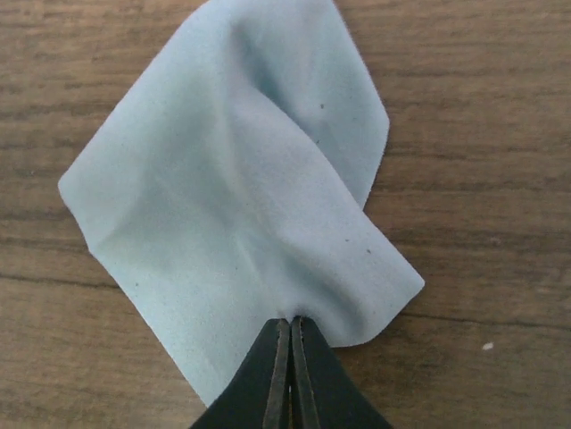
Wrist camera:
How far is the light blue cloth at [242, 206] from where the picture was taken? Approximately 10.1 cm.
What is the distance between the camera and the spot at [109, 163]? Approximately 11.0 cm.
Give me the range from the camera to the spot at [285, 174]. Approximately 9.9 cm.
Tell me the distance from the camera to the spot at [460, 307]. Approximately 9.3 cm.
is the spot at [328, 320] further away than 20 cm from cam
Answer yes or no. No.
Estimate depth: the spot at [27, 331]. Approximately 11.2 cm.
